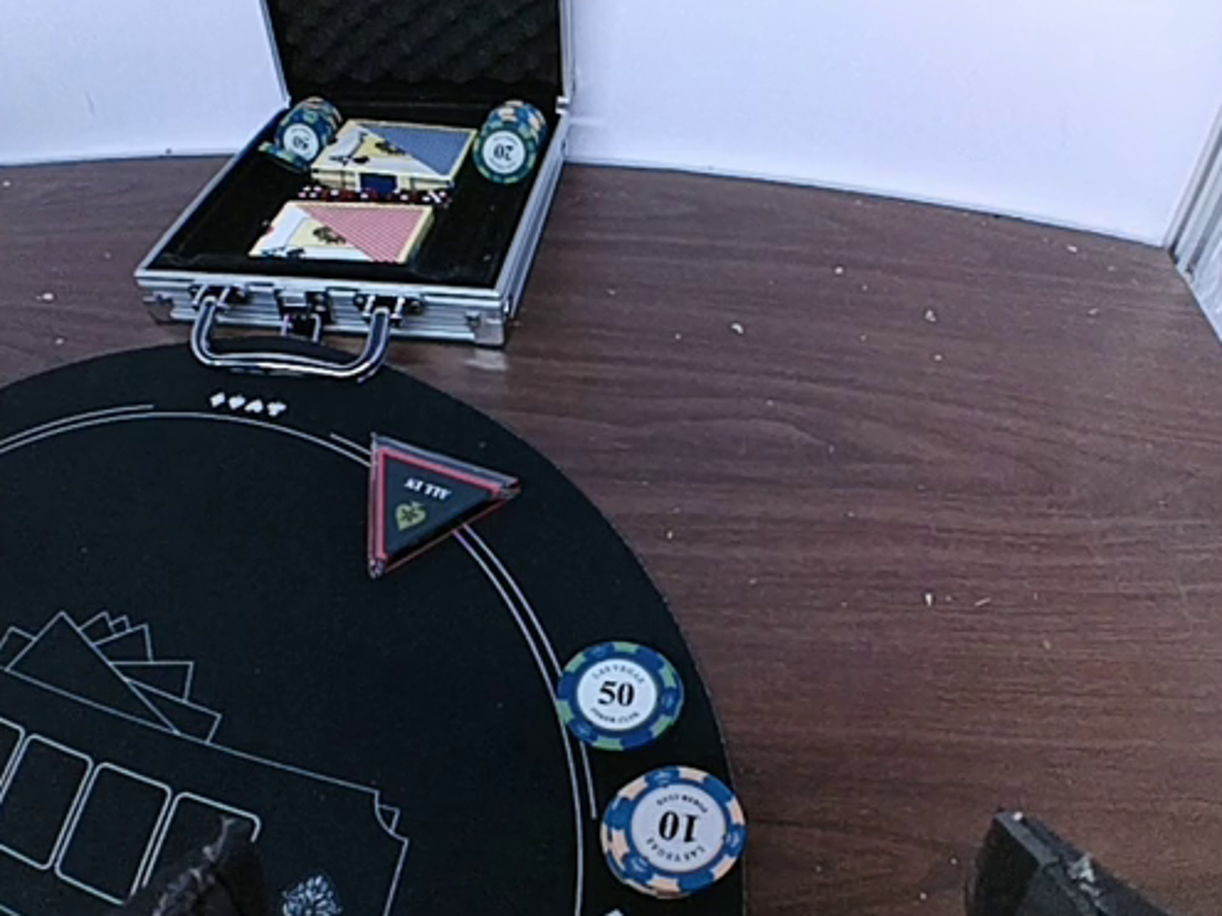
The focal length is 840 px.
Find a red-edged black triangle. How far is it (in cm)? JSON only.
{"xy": [430, 495], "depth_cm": 33.1}
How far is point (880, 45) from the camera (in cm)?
47.8
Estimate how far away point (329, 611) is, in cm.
29.6
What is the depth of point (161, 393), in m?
0.371
